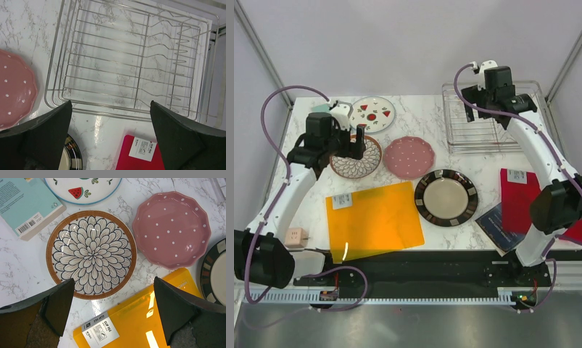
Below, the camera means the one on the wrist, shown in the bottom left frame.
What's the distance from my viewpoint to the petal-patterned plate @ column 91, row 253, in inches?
Around 13.4 inches.

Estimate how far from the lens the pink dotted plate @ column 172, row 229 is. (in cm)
Around 35.4 centimetres.

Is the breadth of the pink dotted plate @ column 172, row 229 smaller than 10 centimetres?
No.

